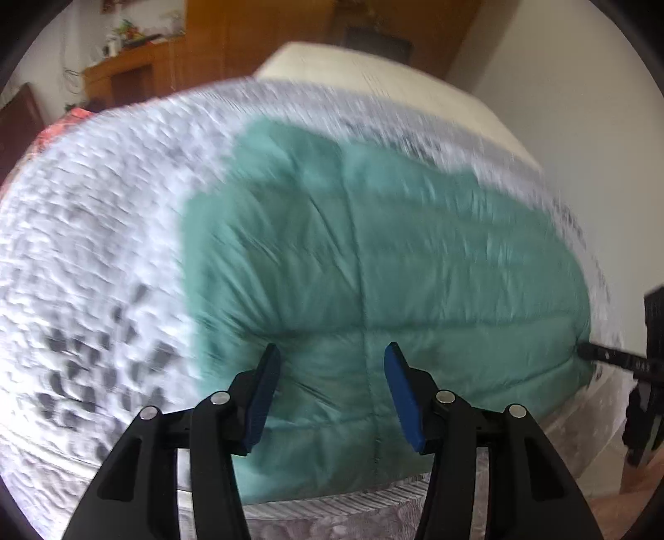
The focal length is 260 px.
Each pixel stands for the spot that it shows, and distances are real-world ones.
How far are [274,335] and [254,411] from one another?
65mm

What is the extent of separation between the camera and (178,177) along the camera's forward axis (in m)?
0.23

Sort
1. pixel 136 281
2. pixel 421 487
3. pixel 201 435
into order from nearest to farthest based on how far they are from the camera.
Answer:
pixel 201 435 < pixel 421 487 < pixel 136 281

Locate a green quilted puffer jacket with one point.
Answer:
[373, 257]

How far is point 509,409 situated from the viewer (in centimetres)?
6.4

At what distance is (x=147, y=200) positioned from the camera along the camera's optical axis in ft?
0.70

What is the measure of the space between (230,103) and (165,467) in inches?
17.49

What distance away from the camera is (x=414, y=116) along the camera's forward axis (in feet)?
1.28

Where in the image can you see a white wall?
(581,83)

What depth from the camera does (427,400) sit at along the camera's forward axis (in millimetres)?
76

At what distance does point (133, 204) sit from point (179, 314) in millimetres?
152

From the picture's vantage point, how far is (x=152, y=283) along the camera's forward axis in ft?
0.59

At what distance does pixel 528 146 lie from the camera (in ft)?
3.45

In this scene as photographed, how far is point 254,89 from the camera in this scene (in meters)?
0.34

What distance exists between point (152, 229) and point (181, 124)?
0.19m

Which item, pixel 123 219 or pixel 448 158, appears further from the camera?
pixel 448 158

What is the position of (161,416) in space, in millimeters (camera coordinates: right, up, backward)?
(-57, -43, -63)

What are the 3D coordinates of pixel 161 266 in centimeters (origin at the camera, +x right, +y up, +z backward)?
(-14.9, 1.6, -18.7)

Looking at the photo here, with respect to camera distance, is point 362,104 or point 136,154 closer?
point 136,154
